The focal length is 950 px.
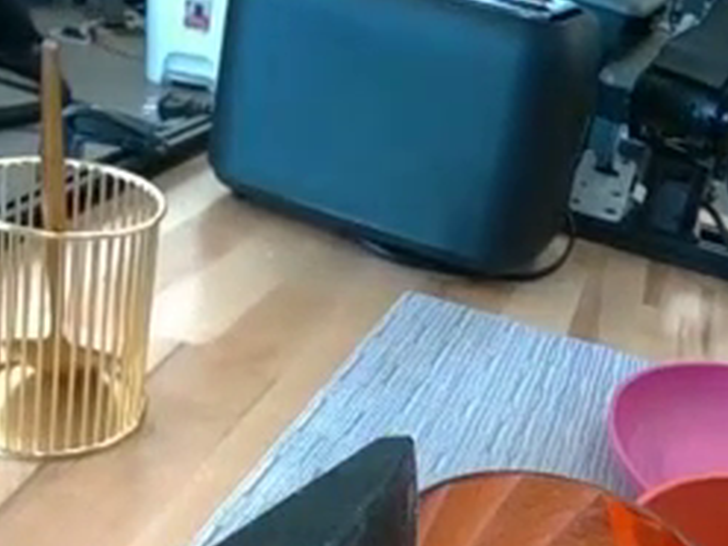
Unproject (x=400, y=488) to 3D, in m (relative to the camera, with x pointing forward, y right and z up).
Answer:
(0.095, 0.004, -0.021)

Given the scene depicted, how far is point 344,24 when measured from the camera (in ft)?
2.018

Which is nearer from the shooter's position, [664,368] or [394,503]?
[394,503]

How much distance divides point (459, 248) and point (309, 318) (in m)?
0.125

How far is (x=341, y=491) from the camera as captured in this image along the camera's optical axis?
9.0 centimetres

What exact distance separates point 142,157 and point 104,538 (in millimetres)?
384

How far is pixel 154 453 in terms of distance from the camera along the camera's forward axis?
42.5cm

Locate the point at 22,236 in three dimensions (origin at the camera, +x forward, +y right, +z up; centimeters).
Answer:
(37.5, -12.3, 1.3)

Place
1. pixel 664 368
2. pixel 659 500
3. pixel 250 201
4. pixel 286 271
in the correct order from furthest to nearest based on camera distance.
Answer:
pixel 250 201 → pixel 286 271 → pixel 664 368 → pixel 659 500

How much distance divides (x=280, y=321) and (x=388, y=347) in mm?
63

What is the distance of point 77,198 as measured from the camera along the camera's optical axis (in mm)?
432

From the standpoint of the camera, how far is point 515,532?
0.256m

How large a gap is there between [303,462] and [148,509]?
0.236 feet

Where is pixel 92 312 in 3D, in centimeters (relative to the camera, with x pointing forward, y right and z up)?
(40.9, -10.7, -1.7)

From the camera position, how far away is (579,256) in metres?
0.727

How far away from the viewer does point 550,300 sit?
2.102ft

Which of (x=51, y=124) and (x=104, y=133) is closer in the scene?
(x=51, y=124)

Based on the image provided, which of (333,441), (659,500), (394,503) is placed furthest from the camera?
(333,441)

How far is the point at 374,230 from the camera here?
652mm

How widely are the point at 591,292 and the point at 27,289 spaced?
39.7 centimetres

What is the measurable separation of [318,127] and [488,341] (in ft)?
0.614

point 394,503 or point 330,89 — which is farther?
point 330,89

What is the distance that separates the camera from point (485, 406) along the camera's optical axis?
1.632 feet
